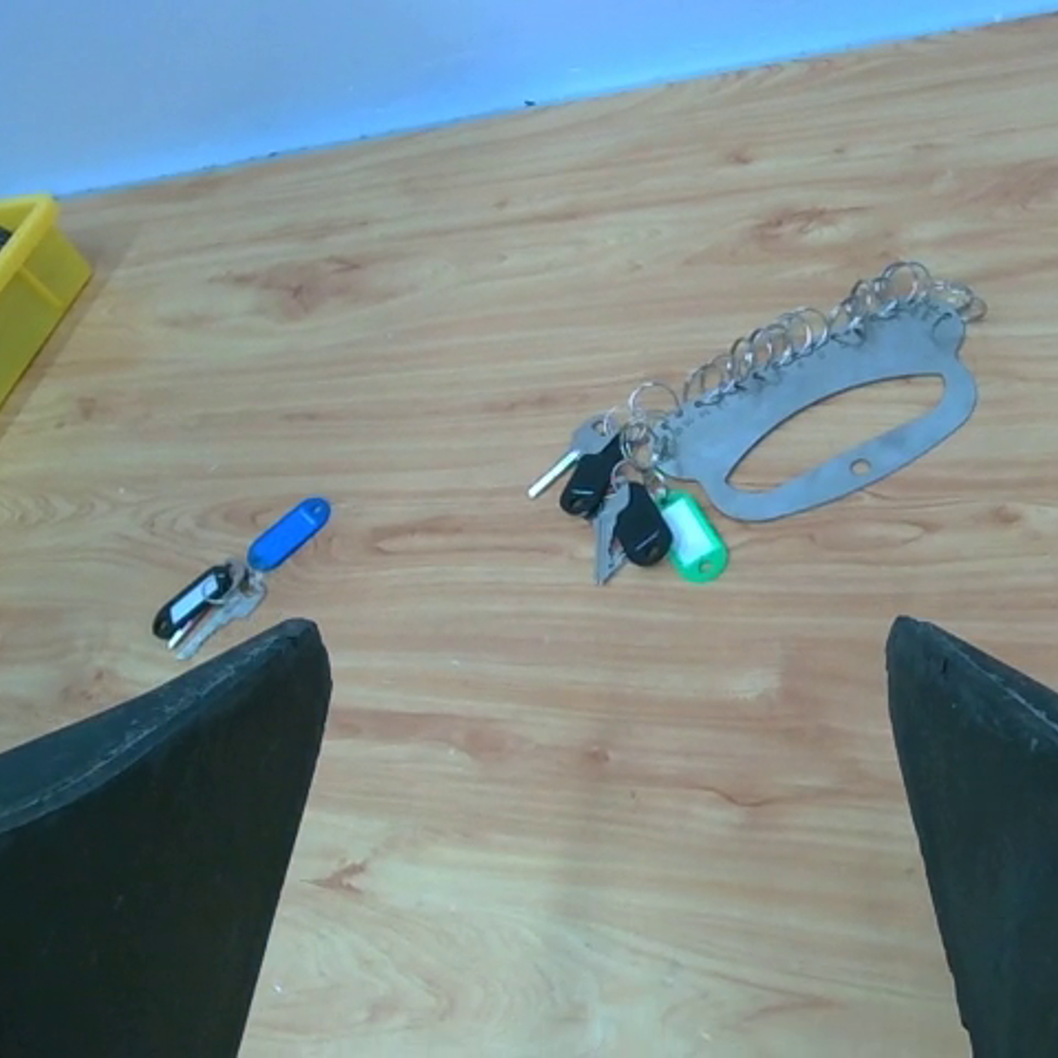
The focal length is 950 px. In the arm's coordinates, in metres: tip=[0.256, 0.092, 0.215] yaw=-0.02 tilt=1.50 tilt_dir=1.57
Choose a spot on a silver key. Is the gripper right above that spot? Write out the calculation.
Silver key: pixel (250, 589)
Going straight down, the gripper lands at: (787, 928)
Gap right in the picture ≈ -0.251 m
Gap up in the picture ≈ 0.175 m
Picture right, in the arm's axes = (cos(yaw), sin(yaw)) = (cos(-0.02), sin(-0.02)) = (1.000, -0.020)
Picture up, in the arm's axes = (-sin(yaw), cos(yaw)) = (0.020, 1.000)
Move = gap right × picture right + gap up × picture up = -0.251 × (1.000, -0.020) + 0.175 × (0.020, 1.000) = (-0.247, 0.180) m
Target = tip + move = (0.256, 0.092) + (-0.247, 0.180) = (0.009, 0.272) m
Distance to move = √((-0.247)² + 0.180²) = 0.306 m
Lined up (within 0.02 m)? 0.306 ≥ 0.02, so no
